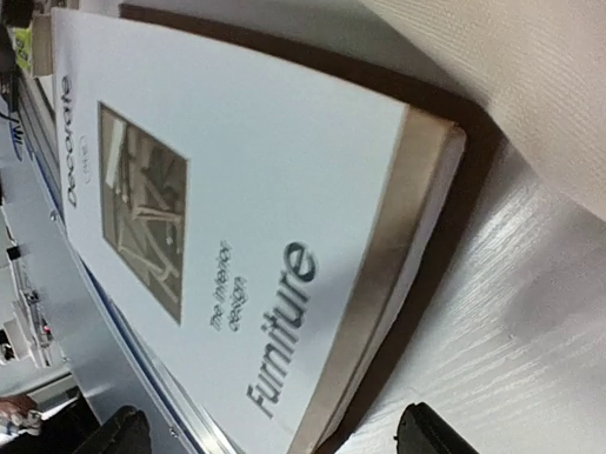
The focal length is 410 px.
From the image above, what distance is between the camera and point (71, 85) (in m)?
0.17

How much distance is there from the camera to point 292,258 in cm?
10.4

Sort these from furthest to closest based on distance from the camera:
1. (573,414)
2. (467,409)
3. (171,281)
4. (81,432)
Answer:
(81,432) → (171,281) → (467,409) → (573,414)

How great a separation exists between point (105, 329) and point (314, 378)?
0.32m

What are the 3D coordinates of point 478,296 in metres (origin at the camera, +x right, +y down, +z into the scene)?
(0.054, 0.021, 0.115)

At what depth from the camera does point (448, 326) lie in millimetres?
125

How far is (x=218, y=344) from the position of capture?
143 mm

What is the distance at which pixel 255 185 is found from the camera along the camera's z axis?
0.11 meters

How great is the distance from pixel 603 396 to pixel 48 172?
17.77 inches

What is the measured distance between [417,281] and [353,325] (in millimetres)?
40

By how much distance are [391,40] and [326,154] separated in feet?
0.16

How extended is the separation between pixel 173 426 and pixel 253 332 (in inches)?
9.29

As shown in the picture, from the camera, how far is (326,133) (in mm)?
86

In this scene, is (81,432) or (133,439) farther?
(81,432)

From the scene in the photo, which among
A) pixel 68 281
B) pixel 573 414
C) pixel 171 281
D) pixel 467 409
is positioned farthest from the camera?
pixel 68 281

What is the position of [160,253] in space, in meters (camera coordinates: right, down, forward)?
(-0.056, 0.011, 0.154)

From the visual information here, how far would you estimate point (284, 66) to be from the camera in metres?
0.09

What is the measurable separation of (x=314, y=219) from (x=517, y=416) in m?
0.10

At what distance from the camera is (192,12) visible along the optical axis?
161mm

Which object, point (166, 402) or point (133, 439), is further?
point (166, 402)

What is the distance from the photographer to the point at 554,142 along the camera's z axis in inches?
3.47

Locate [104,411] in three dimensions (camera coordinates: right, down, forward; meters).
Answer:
(-0.309, 0.293, 0.541)

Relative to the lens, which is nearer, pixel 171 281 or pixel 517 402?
pixel 517 402
